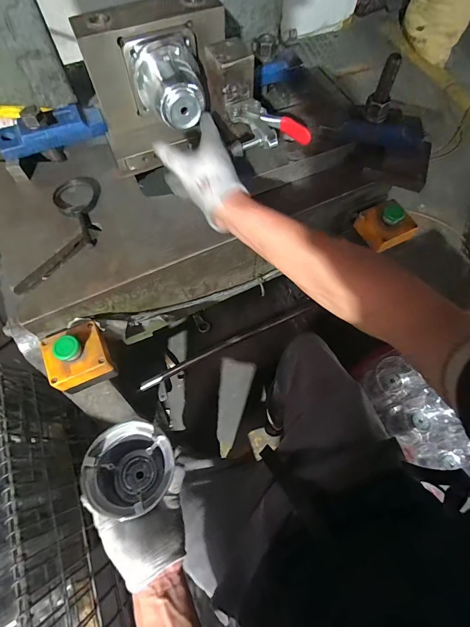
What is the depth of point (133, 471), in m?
0.334
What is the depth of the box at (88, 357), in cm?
46.5
